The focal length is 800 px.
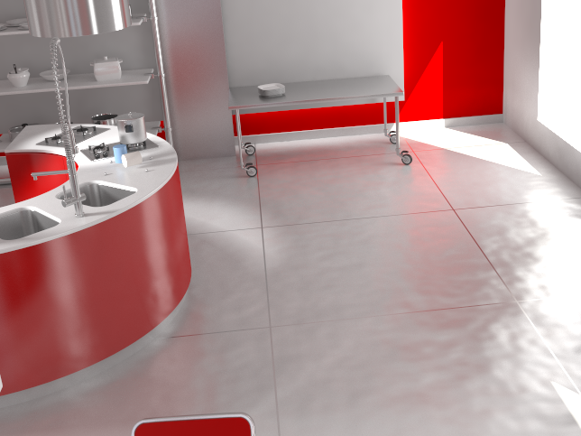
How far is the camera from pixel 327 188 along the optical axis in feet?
22.5

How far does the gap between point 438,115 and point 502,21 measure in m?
1.15

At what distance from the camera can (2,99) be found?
757 centimetres

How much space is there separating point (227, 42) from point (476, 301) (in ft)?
12.5

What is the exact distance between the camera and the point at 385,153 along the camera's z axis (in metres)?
7.62

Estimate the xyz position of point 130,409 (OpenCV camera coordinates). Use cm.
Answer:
(-81, 97, 414)

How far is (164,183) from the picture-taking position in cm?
467

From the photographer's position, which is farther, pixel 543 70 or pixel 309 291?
pixel 543 70

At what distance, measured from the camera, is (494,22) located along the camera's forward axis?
25.9 ft

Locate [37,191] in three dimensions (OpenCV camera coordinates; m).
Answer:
(-1.74, -0.18, 5.58)

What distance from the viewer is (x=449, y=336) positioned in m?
4.54

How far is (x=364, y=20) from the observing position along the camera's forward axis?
295 inches

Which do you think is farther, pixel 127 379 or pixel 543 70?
pixel 543 70

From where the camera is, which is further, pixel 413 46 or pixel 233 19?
pixel 413 46

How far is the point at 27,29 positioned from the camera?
6844 millimetres

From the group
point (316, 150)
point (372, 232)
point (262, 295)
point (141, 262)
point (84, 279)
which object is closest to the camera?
point (84, 279)

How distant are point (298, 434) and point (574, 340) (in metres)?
1.66

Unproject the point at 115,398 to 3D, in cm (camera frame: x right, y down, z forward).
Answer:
(-91, 94, 424)

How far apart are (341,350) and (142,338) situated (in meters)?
1.15

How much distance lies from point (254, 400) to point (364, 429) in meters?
0.61

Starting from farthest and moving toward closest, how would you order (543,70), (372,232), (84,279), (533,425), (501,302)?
(543,70), (372,232), (501,302), (84,279), (533,425)

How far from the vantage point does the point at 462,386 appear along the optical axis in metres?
4.09

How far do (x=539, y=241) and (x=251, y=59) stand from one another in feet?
11.0
